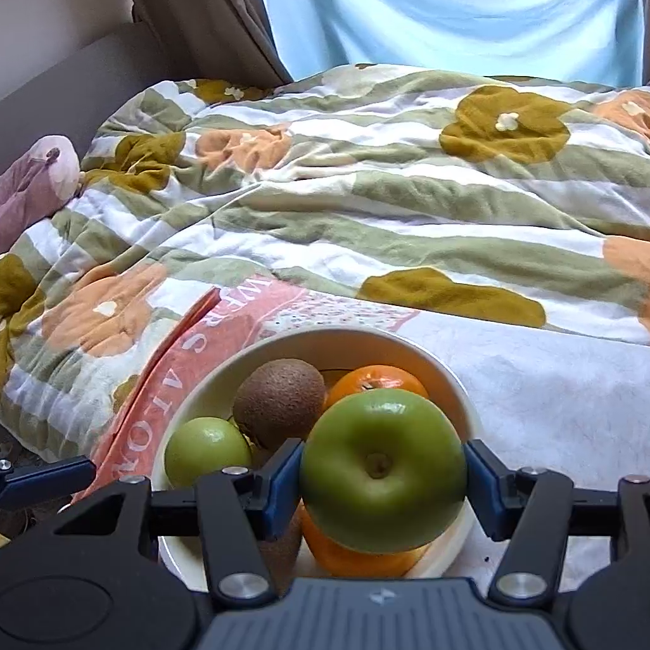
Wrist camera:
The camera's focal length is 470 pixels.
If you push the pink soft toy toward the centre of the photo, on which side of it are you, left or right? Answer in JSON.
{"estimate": "left"}

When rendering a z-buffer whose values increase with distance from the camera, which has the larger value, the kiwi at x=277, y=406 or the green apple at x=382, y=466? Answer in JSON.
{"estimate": "the kiwi"}

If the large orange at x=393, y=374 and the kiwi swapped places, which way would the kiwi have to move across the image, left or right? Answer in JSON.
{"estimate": "right"}

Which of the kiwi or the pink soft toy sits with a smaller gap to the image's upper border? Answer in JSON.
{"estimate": "the pink soft toy"}

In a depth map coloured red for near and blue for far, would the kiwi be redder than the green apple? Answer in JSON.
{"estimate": "no"}

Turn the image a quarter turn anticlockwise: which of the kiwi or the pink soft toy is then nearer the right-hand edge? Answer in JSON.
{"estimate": "the kiwi"}

